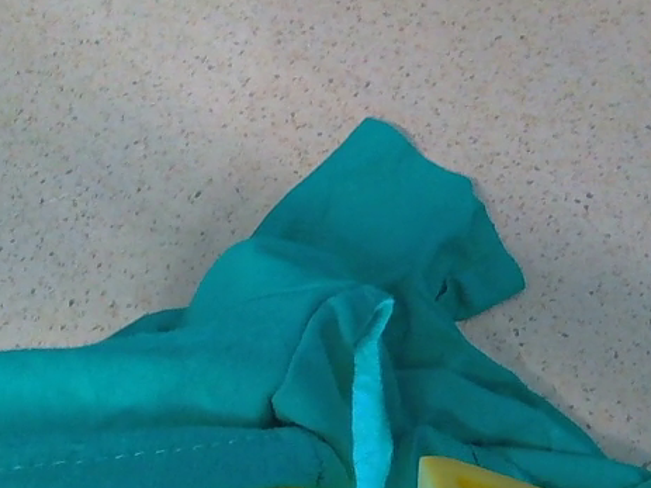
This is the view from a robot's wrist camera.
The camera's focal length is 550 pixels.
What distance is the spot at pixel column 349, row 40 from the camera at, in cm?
The camera is 41.5 cm from the spot at pixel column 349, row 40.

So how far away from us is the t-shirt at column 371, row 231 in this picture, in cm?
Maybe 34.3 cm.

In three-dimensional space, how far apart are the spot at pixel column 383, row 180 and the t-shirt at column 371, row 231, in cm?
Estimated: 3.7 cm.

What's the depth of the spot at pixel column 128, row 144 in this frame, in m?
I'd estimate 0.396 m.

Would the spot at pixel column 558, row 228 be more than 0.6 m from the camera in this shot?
Nope.

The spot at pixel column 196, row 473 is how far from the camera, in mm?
Maybe 77 mm.

